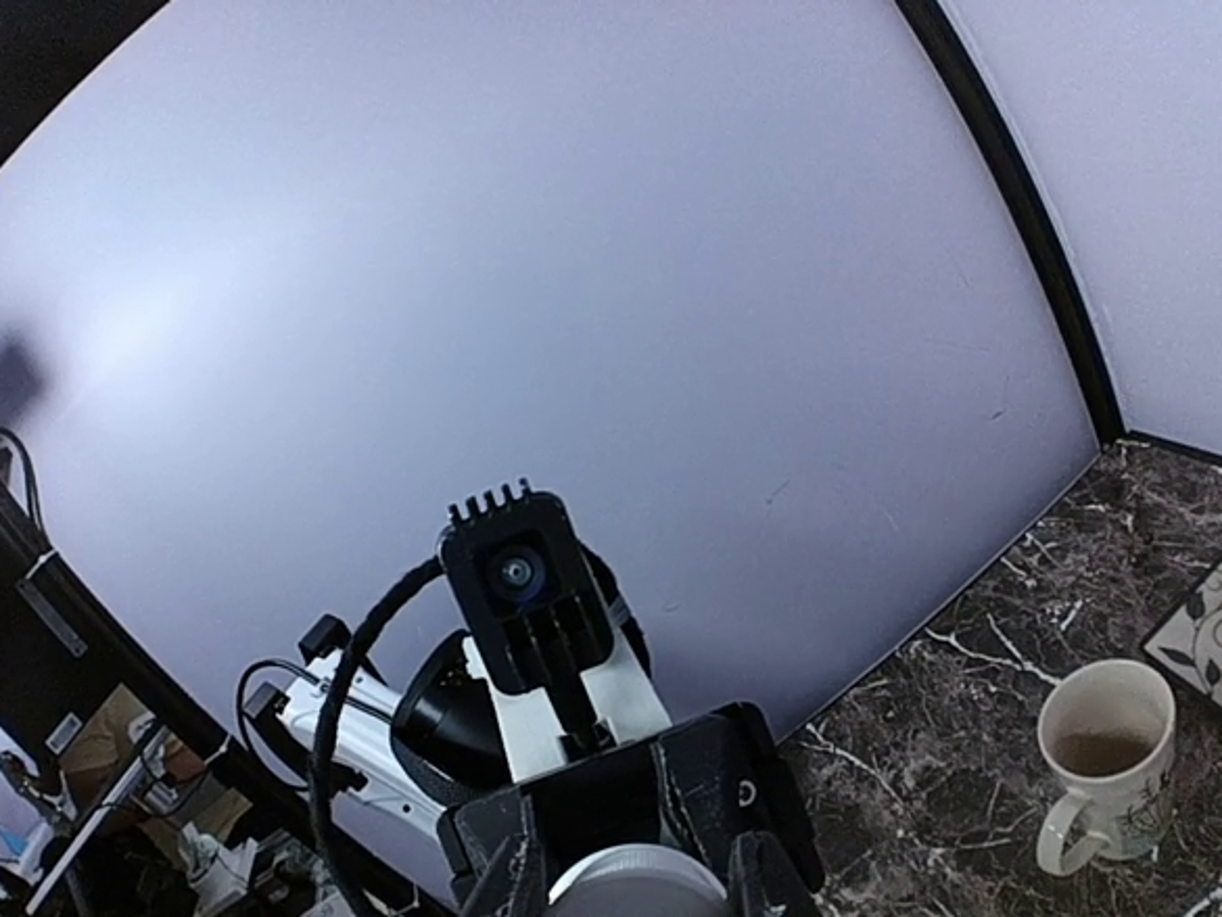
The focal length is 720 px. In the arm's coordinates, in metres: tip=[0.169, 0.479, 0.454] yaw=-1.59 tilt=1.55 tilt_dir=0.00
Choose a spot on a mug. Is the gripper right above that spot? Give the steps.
Mug: at (1108, 719)
Going straight down, the gripper lands at: (639, 866)
Gap right in the picture ≈ 0.143 m
Gap up in the picture ≈ 0.228 m
Picture right, in the arm's axes = (cos(yaw), sin(yaw)) = (cos(-1.59), sin(-1.59)) = (-0.019, -1.000)
Picture up, in the arm's axes = (-sin(yaw), cos(yaw)) = (1.000, -0.019)
Move = gap right * picture right + gap up * picture up = 0.143 * (-0.019, -1.000) + 0.228 * (1.000, -0.019) = (0.225, -0.147) m
Goal = tip + move = (0.169, 0.479) + (0.225, -0.147) = (0.394, 0.332) m
Distance to move = sqrt(0.225^2 + (-0.147)^2) = 0.269 m
Lined up (within 0.02 m)? 0.269 >= 0.02, so no
